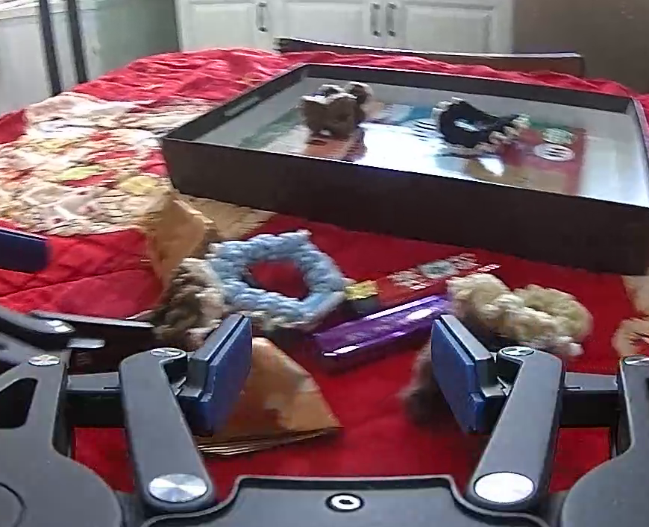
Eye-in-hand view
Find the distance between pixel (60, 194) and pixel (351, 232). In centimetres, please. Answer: 22.7 centimetres.
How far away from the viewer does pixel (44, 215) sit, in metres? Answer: 0.358 metres.
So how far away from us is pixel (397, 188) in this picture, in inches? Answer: 11.8 inches.
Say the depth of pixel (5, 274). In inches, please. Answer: 11.7 inches.
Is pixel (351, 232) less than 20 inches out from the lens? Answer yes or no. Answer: Yes.
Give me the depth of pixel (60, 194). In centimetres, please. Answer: 38.7 centimetres.
